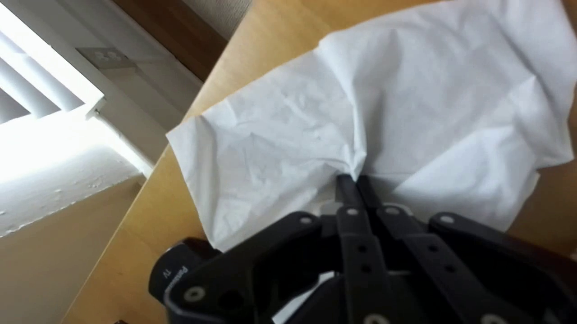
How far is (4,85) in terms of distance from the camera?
434 mm

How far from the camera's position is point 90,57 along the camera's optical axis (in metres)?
0.73

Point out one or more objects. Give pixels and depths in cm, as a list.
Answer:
- paper towel (432,94): 14.4 cm

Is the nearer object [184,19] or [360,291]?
[360,291]

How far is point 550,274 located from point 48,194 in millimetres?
500

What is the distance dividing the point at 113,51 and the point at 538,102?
0.92 metres

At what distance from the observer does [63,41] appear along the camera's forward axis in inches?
27.18

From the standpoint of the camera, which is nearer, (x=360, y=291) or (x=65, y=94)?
(x=360, y=291)

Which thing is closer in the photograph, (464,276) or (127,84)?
(464,276)

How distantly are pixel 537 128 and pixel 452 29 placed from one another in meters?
0.05

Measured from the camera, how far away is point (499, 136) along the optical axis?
13.7 cm

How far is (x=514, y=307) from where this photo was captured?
0.241 feet

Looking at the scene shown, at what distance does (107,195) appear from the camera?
499 millimetres

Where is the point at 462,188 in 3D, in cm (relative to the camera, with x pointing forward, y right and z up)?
(14.5, 7.5, -1.1)

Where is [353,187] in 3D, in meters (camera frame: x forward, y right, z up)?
(0.152, 0.029, -0.011)

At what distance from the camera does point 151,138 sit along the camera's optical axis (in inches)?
24.19

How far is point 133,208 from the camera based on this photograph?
0.22m

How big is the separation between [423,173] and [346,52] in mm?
64
